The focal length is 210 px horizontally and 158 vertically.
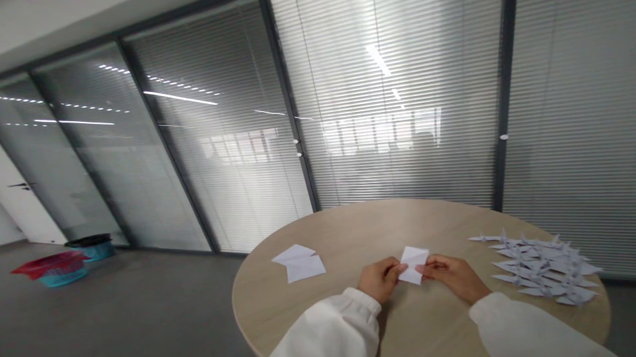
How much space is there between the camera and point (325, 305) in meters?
0.311

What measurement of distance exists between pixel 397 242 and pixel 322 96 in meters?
1.097

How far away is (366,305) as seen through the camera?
0.305 meters

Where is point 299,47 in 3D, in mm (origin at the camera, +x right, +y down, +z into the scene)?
(-89, -925, 1210)

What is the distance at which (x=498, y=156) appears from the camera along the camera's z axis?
91.9 cm

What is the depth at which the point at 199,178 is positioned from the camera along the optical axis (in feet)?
6.311

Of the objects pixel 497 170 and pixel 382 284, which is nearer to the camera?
pixel 382 284

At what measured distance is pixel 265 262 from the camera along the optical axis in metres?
0.585

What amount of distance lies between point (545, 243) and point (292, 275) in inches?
24.50

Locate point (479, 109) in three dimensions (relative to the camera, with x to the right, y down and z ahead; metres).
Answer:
(0.760, -0.438, 0.894)

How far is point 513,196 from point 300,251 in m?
1.159

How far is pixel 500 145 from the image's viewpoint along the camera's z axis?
2.960ft

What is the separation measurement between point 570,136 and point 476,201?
0.606 m

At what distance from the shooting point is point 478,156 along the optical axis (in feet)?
3.212

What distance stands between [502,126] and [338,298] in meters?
1.151

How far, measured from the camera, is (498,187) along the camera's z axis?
38.31 inches

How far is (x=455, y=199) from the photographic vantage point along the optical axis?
118.1 centimetres

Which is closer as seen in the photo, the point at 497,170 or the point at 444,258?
the point at 444,258

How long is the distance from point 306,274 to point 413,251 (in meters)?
0.281

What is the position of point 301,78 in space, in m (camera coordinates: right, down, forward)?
(-0.085, -0.748, 1.273)
